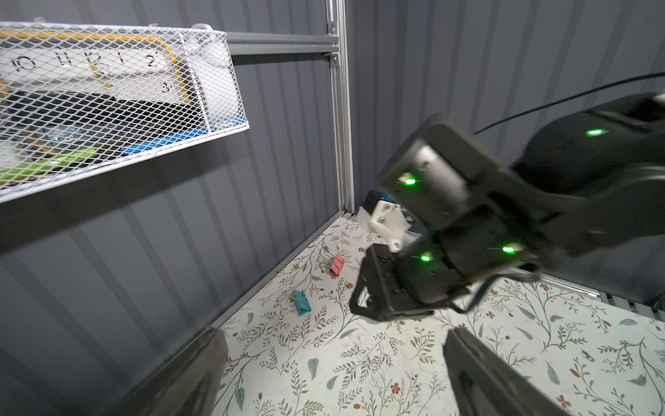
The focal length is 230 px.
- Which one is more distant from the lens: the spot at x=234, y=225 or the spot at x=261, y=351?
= spot at x=234, y=225
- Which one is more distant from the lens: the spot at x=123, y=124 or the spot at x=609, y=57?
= spot at x=609, y=57
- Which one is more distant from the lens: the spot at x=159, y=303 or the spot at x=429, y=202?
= spot at x=159, y=303
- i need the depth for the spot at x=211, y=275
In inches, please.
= 18.6
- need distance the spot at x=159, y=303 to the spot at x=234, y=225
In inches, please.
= 6.9
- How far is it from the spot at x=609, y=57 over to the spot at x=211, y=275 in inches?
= 30.9
